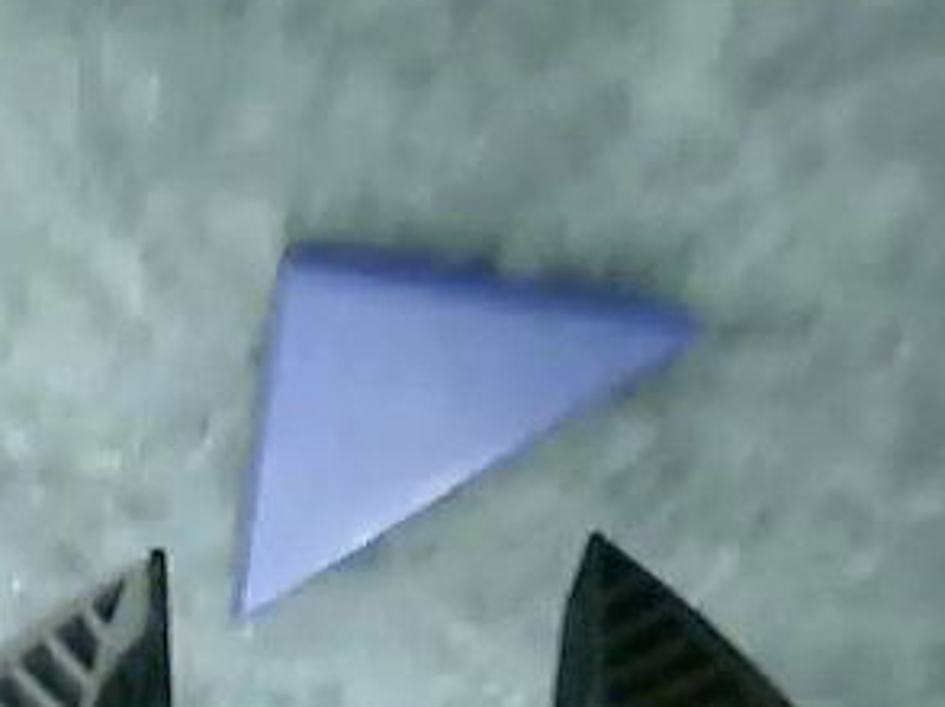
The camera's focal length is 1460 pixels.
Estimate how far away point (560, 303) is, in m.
0.161
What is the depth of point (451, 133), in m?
0.160
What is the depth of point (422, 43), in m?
0.157
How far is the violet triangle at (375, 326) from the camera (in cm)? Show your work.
True size ≈ 3.2 cm
Endpoints: (322, 241), (470, 478)
Apparent size = sqrt((470 - 322)^2 + (478 - 241)^2) = 279 px
Depth = focal length * true size / apparent size = 1460 * 3.2 / 279 = 16.7 cm
